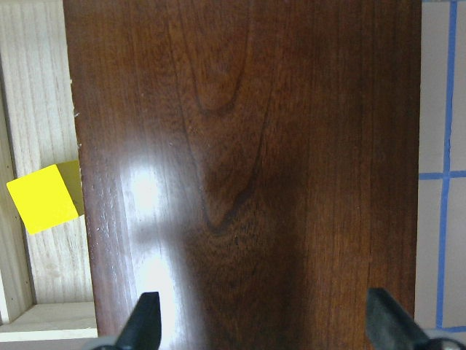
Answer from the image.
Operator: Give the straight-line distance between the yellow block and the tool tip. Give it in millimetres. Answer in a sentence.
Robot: Measured from the fingertips, the yellow block is 225 mm away.
